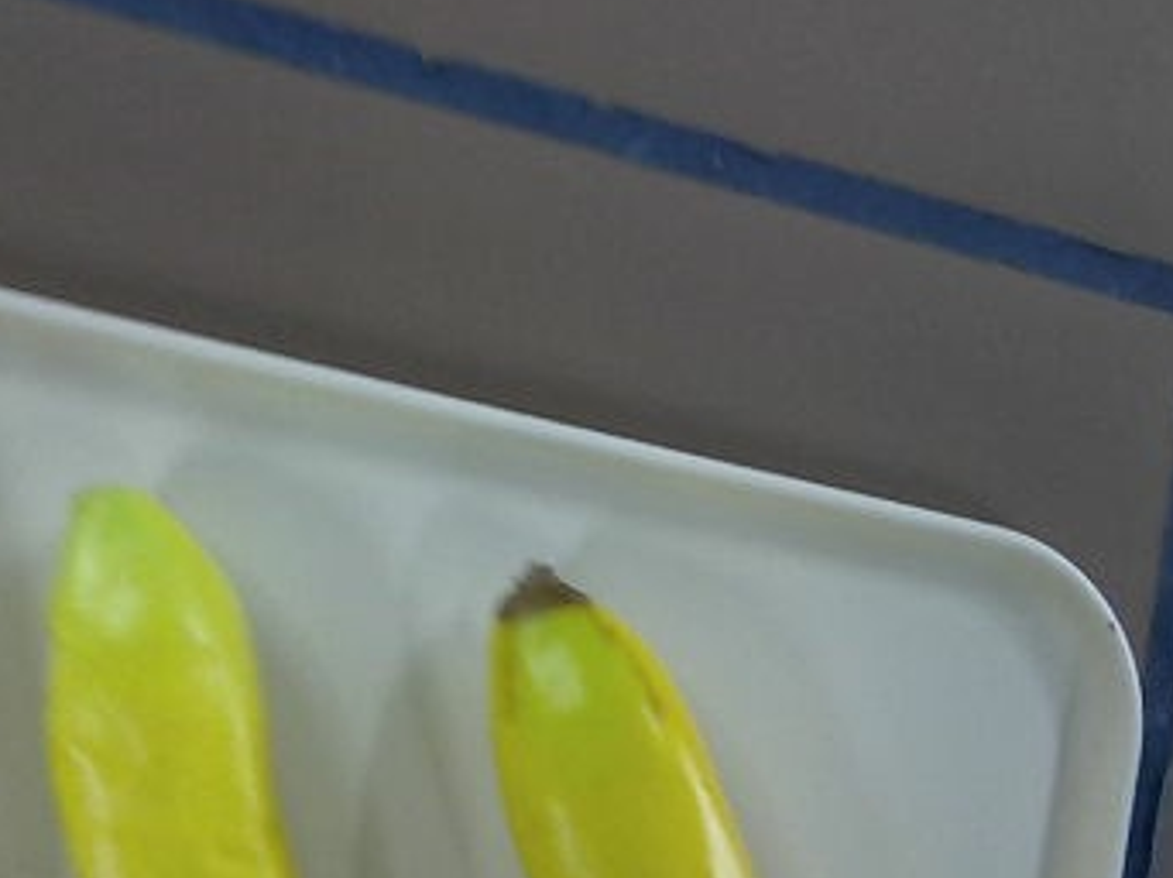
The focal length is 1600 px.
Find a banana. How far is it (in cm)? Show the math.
Pixel: (608, 787)
Opposite edges: (526, 873), (725, 799)
Span in the image = √((725 - 526)² + (873 - 799)²) = 212 px
Actual span ≈ 3.4 cm
Depth = focal length × actual span / span in the image = 1600 × 3.4 / 212 = 25.7 cm
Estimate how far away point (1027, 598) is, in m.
0.304
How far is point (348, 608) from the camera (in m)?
0.279
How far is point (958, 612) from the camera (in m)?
0.304
